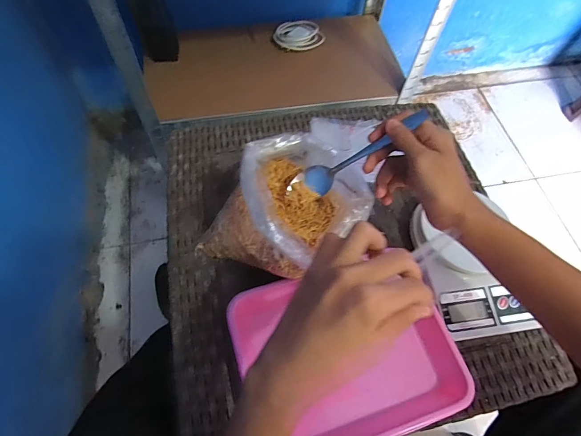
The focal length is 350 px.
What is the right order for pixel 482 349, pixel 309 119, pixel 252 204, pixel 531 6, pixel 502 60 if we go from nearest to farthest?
pixel 252 204, pixel 482 349, pixel 309 119, pixel 531 6, pixel 502 60

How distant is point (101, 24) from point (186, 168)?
266 mm

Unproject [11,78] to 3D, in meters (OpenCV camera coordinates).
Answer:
(-0.549, -0.275, 0.690)

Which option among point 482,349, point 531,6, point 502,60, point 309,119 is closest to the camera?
point 482,349

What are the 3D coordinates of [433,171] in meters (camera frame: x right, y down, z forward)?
(0.127, -0.042, 0.311)

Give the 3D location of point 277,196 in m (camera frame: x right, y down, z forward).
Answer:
(-0.015, -0.025, 0.420)

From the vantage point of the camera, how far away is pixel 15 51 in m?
0.717

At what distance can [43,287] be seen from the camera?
668 mm

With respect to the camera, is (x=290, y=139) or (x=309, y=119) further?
(x=309, y=119)

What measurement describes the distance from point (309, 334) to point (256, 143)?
0.238 m

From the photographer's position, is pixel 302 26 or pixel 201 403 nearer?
pixel 201 403

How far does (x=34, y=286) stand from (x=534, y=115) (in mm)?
1516

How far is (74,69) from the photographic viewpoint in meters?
0.950

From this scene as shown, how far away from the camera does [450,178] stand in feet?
1.004

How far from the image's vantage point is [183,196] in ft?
1.576

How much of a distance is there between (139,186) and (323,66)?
58.9 centimetres

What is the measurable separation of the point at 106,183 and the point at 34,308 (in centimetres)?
44.7

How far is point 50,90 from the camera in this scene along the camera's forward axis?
82.8 cm

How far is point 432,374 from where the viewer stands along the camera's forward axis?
0.363 metres

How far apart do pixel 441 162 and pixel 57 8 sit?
3.429 feet

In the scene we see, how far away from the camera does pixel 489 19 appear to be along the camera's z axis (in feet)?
3.469

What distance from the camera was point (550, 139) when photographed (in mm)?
1194
